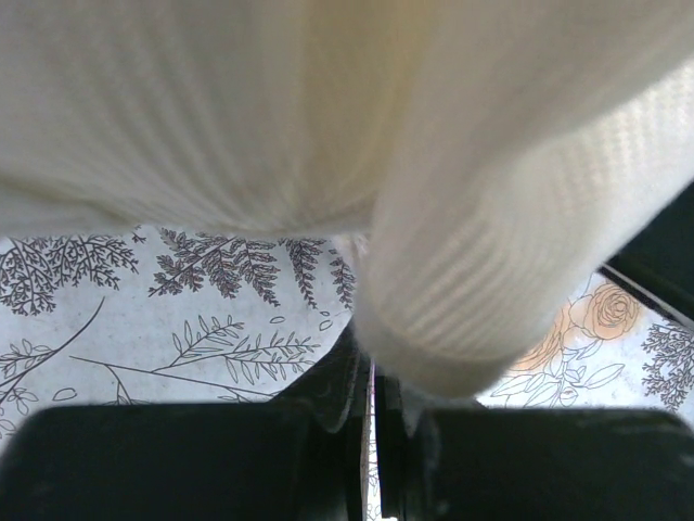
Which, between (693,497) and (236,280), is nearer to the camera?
(693,497)

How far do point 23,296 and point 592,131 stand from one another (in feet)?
0.526

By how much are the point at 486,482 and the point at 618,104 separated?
2.20 inches

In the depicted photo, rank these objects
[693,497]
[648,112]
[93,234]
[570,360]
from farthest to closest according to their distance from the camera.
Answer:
[570,360]
[93,234]
[648,112]
[693,497]

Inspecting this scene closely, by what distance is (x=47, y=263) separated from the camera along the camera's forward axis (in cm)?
14.8

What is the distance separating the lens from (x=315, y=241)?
0.522 feet

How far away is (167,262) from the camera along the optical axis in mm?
153

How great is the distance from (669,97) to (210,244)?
129mm

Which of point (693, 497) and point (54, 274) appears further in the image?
point (54, 274)

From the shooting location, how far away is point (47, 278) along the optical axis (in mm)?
149

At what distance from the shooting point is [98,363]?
0.157m

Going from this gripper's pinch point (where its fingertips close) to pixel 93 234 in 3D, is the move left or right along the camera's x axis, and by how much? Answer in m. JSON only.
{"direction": "left", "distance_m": 0.087}

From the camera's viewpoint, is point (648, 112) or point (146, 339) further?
point (146, 339)

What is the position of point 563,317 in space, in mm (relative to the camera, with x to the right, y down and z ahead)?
(89, 23, 183)

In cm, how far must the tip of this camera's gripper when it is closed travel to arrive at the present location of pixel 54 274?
10.1

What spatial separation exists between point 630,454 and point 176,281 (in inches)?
5.74

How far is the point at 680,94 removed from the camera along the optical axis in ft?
0.200

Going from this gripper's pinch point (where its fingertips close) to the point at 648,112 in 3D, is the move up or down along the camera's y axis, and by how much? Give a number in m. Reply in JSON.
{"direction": "up", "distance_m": 0.041}

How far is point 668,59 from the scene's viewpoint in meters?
0.059

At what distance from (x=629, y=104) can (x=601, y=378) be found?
168 mm

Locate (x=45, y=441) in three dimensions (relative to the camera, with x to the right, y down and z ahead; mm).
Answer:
(-21, 12, 33)

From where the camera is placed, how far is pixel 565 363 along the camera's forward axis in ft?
0.618

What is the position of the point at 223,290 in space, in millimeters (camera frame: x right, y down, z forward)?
(-40, 10, 158)

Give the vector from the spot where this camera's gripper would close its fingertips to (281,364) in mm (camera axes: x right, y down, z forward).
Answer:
(-34, 16, 19)

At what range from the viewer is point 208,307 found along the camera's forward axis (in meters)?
0.159

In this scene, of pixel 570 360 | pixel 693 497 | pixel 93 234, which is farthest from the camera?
pixel 570 360
